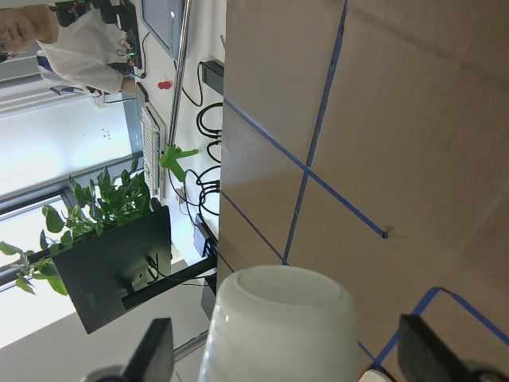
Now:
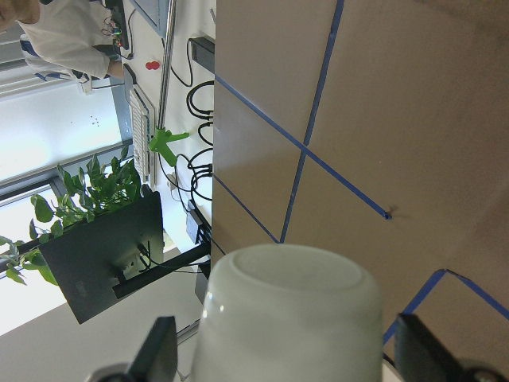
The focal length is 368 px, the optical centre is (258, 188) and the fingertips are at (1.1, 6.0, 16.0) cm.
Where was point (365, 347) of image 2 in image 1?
[343, 351]
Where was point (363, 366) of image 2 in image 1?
[342, 368]
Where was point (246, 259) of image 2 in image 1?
[247, 278]
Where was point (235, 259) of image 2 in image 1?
[239, 277]
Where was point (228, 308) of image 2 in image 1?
[232, 318]
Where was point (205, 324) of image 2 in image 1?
[213, 330]
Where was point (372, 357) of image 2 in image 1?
[347, 360]
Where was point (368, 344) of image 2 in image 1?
[346, 349]
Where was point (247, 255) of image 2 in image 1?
[249, 275]
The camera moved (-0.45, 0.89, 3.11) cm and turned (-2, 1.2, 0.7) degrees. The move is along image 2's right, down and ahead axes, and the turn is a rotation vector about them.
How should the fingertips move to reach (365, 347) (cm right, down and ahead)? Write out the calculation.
Same point in image 1: (343, 351)
Lens distortion: small
Corrected for the turn = (343, 351) rotated by (2, -1.2, -0.7) degrees = (336, 334)
Shift in x = 336 - 365 = -29 px
Pixels from centre = 336 - 258 = 78 px
Depth = (focal length * move right - pixels from centre * move ahead) / shift = (368 * (-0.45) - 78 * 3.11) / (-29) = (-165.6 - 242.58) / (-29) = -408.18 / (-29) = 14.1 cm
Right of the camera = (x - centre x) * depth / focal length = (365 - 258) * 14.1 / 368 = 4.1 cm
Down from the camera = (y - centre y) * depth / focal length = (347 - 188) * 14.1 / 368 = 6.1 cm
Offset = (right, down, depth) - fingertips = (4.1, 6.1, 14.1) - (1.1, 6.0, 16.0) = (3.0, 0.1, -1.9) cm
If I closed now, would that point be between the fingertips? maybe
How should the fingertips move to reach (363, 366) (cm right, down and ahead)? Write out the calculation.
Same point in image 1: (342, 368)
Lens distortion: small
Corrected for the turn = (342, 368) rotated by (2, -1.2, -0.7) degrees = (335, 351)
Shift in x = 335 - 363 = -28 px
Pixels from centre = 335 - 258 = 77 px
Depth = (focal length * move right - pixels from centre * move ahead) / shift = (368 * (-0.45) - 77 * 3.11) / (-28) = (-165.6 - 239.47) / (-28) = -405.07 / (-28) = 14.5 cm
Right of the camera = (x - centre x) * depth / focal length = (363 - 258) * 14.5 / 368 = 4.1 cm
Down from the camera = (y - centre y) * depth / focal length = (366 - 188) * 14.5 / 368 = 7.0 cm
Offset = (right, down, depth) - fingertips = (4.1, 7.0, 14.5) - (1.1, 6.0, 16.0) = (3.0, 1.0, -1.5) cm
If I closed now, would that point be between the fingertips? maybe
